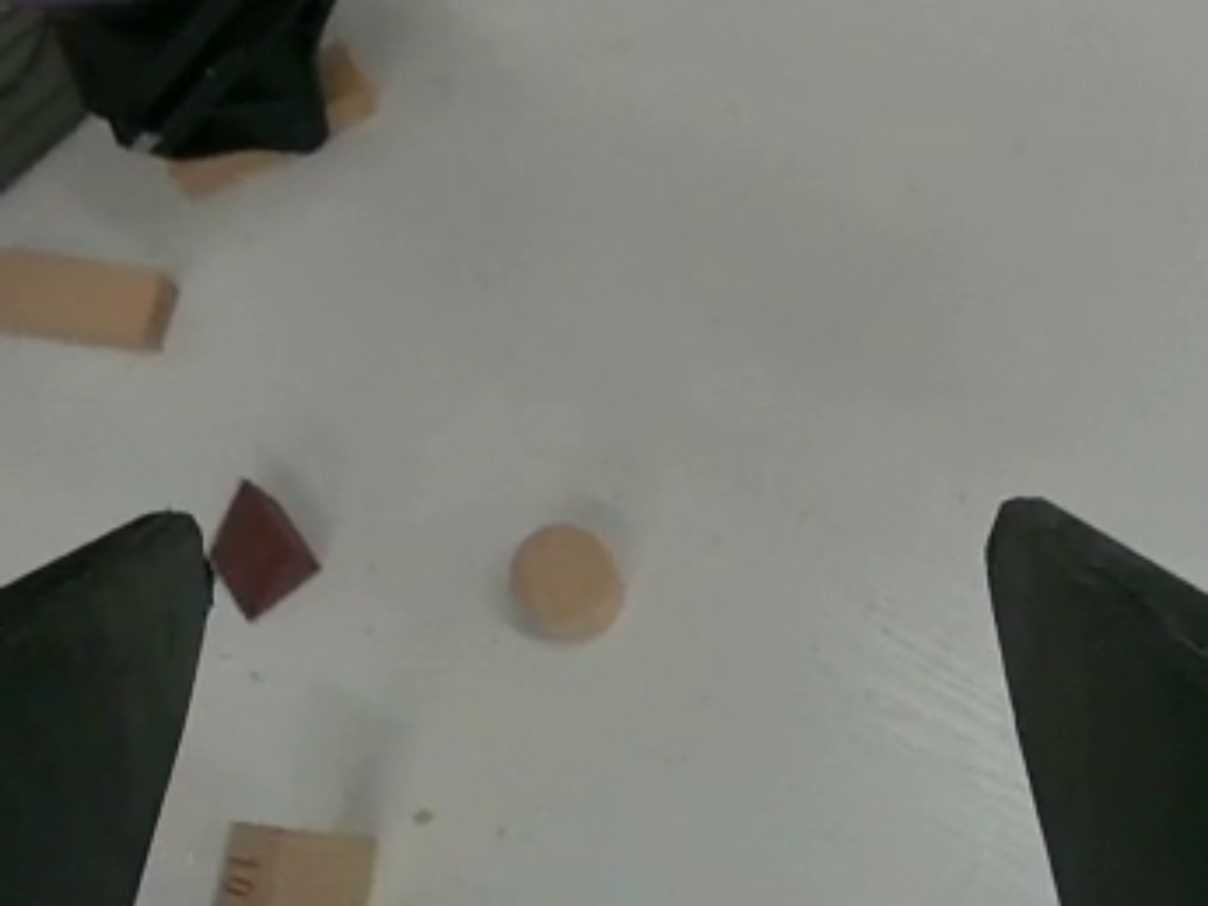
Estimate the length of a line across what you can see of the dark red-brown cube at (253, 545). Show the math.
Physical size ≈ 3.4 cm
Edges: (228, 508), (290, 597)
Apparent size = sqrt((290 - 228)^2 + (597 - 508)^2) = 108 px
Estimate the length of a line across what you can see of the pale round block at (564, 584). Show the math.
Physical size ≈ 3.3 cm
Edges: (509, 584), (625, 584)
Apparent size = 625 - 509 = 116 px
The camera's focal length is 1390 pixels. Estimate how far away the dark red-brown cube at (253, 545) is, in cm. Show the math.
Distance from the camera = focal length * physical size / apparent size = 1390 * 3.4 / 108 = 43.8 cm
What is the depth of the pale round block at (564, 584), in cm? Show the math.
Distance from the camera = focal length * physical size / apparent size = 1390 * 3.3 / 116 = 39.5 cm
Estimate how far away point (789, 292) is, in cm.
45.2
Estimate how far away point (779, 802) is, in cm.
39.5
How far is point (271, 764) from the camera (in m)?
0.420
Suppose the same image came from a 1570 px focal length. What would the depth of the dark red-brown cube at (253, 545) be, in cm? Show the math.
Distance from the camera = focal length * physical size / apparent size = 1570 * 3.4 / 108 = 49.4 cm
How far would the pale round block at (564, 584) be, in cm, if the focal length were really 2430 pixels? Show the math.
Distance from the camera = focal length * physical size / apparent size = 2430 * 3.3 / 116 = 69.1 cm
